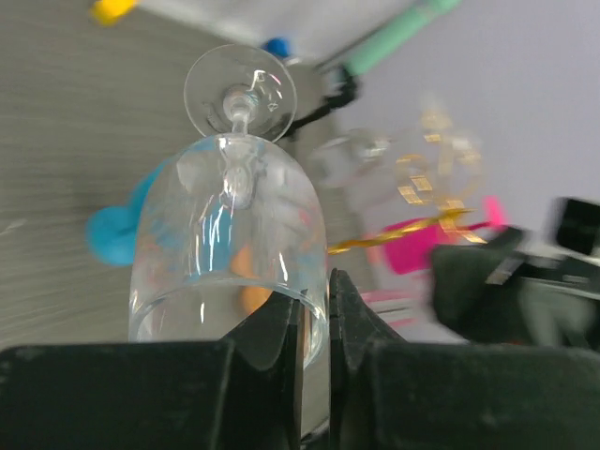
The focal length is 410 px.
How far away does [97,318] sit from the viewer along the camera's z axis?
0.467 m

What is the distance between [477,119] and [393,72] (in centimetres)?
22.1

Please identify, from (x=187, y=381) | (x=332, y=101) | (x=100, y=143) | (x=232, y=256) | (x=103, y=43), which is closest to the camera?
(x=187, y=381)

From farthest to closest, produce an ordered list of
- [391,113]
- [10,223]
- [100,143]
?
[391,113], [100,143], [10,223]

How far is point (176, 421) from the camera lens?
0.103ft

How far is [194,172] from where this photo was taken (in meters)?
0.136

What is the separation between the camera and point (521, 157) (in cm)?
74.9

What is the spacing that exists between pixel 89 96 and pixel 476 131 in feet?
2.226

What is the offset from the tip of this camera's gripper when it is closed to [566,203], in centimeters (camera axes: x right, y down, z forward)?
(20.8, -3.6, 16.0)

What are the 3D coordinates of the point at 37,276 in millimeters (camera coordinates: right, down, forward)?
(-273, 53, 434)

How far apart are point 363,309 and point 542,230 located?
77.6 centimetres

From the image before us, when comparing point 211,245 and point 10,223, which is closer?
point 211,245

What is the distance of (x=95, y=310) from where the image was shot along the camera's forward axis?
467 mm

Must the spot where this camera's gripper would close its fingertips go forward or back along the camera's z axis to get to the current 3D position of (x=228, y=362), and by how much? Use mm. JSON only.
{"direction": "back", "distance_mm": 109}

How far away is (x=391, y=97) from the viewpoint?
90.3 cm

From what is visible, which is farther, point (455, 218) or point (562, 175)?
point (562, 175)

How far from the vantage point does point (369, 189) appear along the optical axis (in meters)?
0.955

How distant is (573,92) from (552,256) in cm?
55.7

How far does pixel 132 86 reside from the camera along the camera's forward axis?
22.78 inches

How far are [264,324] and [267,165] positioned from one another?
0.227ft

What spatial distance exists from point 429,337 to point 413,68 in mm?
592

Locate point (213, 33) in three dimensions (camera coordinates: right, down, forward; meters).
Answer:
(-0.155, -0.345, 0.736)

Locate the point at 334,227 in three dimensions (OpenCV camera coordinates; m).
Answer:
(0.075, 0.005, 0.866)

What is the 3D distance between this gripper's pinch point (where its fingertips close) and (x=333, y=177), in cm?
41.7

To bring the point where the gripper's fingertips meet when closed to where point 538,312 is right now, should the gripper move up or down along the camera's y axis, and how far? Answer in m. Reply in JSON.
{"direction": "down", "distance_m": 0.028}

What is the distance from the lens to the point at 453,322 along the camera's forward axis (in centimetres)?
27.8

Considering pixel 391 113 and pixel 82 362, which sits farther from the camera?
pixel 391 113
